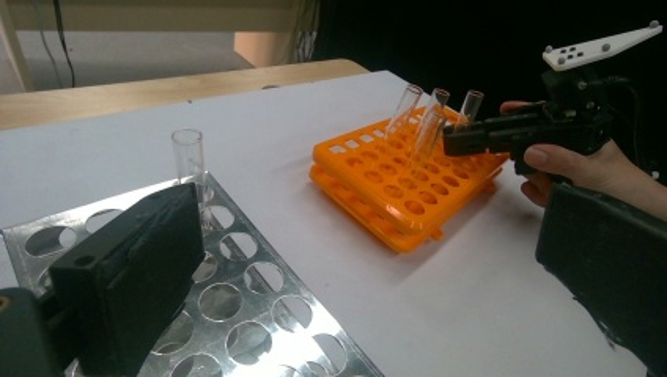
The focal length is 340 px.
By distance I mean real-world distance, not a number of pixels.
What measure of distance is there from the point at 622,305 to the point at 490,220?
32.7 centimetres

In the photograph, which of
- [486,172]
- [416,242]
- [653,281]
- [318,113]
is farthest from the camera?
[318,113]

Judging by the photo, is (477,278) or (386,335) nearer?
(386,335)

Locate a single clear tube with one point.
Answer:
[189,161]

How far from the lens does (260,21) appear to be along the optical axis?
167.2 cm

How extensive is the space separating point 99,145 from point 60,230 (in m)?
0.187

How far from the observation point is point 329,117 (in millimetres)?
463

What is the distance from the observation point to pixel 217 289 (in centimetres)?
15.7

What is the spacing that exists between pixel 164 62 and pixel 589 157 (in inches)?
81.66

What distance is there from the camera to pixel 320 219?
1.022 ft

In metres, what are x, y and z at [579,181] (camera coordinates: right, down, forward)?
(0.223, -0.005, 0.304)

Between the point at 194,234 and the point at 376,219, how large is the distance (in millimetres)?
226

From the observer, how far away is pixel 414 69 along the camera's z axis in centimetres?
132.3

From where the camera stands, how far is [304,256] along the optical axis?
275mm

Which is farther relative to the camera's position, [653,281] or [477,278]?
[477,278]

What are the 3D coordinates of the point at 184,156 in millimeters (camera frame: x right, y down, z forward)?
(-77, -16, 178)

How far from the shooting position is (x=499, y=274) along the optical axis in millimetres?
314

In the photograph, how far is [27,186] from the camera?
26.0cm
